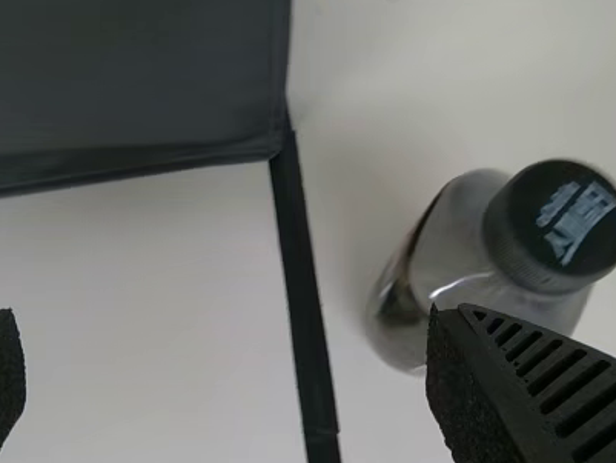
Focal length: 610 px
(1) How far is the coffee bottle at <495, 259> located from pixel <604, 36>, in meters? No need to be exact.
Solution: 0.29 m
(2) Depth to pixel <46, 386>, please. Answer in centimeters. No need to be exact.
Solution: 31 cm
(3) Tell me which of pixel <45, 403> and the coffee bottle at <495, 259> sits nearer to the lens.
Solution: the coffee bottle at <495, 259>
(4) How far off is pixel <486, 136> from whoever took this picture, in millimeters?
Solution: 383 mm
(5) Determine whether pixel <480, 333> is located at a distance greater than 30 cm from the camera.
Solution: no
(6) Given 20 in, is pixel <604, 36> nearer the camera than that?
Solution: yes
